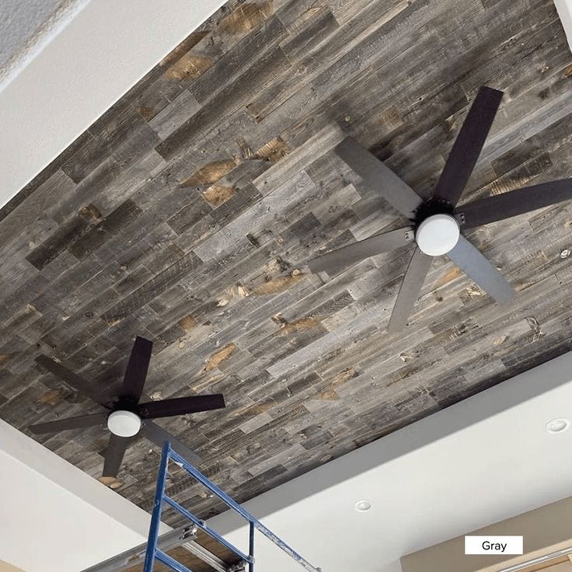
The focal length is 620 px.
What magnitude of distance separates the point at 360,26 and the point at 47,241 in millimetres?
1697

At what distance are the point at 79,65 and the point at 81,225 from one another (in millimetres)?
1172

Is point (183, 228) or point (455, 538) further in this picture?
point (455, 538)

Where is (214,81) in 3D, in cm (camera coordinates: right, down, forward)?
(-29, -82, 249)

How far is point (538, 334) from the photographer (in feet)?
11.0

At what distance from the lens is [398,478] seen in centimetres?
369

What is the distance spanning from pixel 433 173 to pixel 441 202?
0.25m

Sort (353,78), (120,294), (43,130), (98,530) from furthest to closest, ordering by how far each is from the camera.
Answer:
(98,530) → (120,294) → (353,78) → (43,130)

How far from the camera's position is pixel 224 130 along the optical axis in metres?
2.63

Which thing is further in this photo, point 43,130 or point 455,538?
point 455,538

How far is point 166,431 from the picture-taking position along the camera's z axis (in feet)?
11.5

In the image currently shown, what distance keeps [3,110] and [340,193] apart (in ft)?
4.75

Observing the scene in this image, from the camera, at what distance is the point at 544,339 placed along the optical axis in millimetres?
3379

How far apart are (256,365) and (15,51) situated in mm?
2913

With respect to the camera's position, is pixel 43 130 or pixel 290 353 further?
pixel 290 353

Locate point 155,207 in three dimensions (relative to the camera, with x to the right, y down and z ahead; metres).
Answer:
(-0.59, -0.36, 2.84)

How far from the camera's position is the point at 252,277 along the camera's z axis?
3088mm

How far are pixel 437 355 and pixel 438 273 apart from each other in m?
0.56

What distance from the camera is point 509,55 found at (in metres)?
2.48

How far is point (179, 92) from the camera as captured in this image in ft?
8.23

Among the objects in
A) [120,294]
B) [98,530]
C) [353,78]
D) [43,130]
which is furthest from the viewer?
[98,530]

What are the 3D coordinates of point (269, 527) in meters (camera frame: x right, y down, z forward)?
(-0.11, 1.53, 3.94)

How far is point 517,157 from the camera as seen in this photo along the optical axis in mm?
2764
